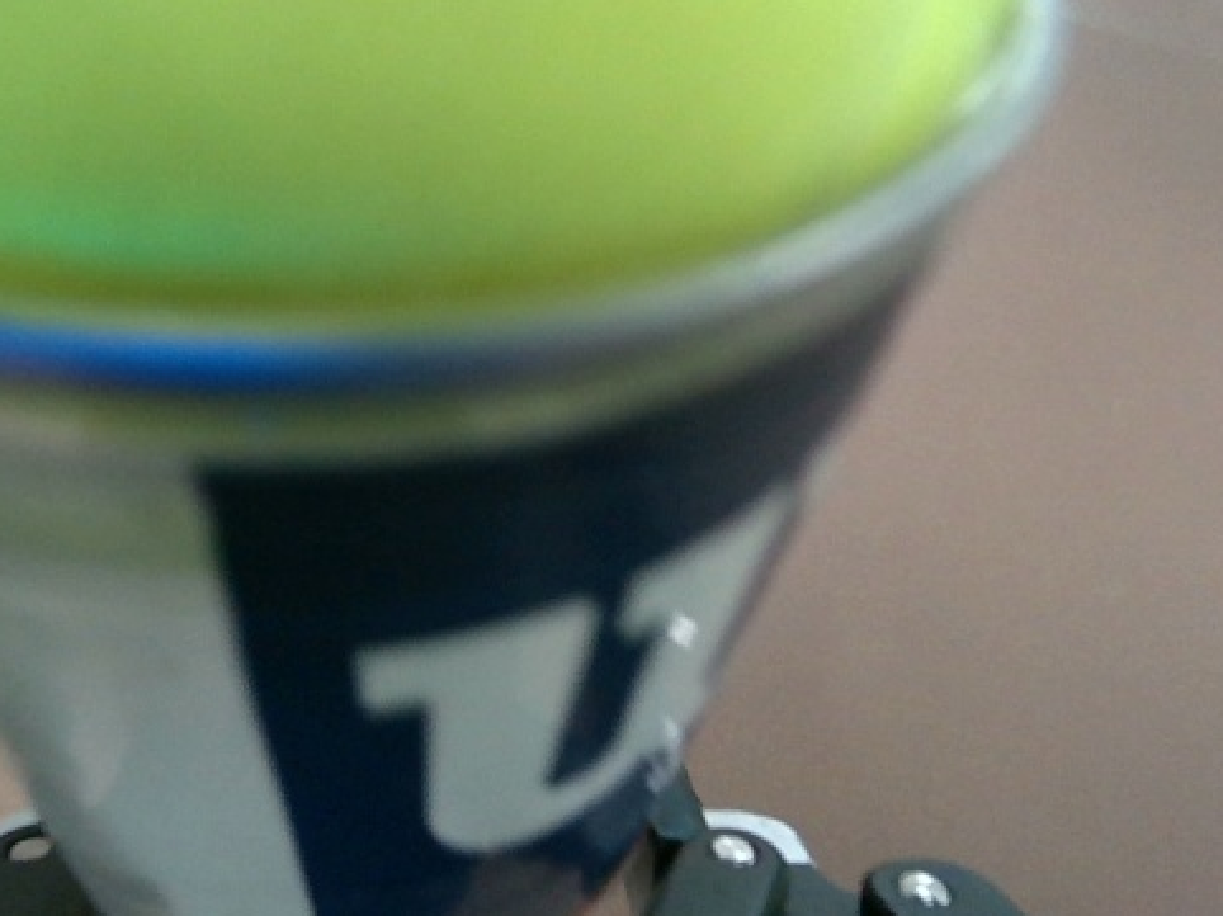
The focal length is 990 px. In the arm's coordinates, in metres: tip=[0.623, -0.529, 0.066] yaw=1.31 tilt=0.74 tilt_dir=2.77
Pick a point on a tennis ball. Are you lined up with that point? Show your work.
Tennis ball: pixel (125, 49)
Where the gripper would land if lowered vertically: (408, 786)
Offset right in the picture ≈ -0.048 m
Offset up in the picture ≈ 0.086 m
Picture right, in the arm's axes = (cos(yaw), sin(yaw)) = (cos(1.31), sin(1.31)) = (0.258, 0.966)
Picture up, in the arm's axes = (-sin(yaw), cos(yaw)) = (-0.966, 0.258)
Move = offset right × picture right + offset up × picture up = -0.048 × (0.258, 0.966) + 0.086 × (-0.966, 0.258) = (-0.095, -0.024) m
Target = tip + move = (0.623, -0.529) + (-0.095, -0.024) = (0.528, -0.553) m
Length of the move = √((-0.095)² + (-0.024)²) = 0.098 m
Lined up (within 0.02 m)? 0.098 ≥ 0.02, so no
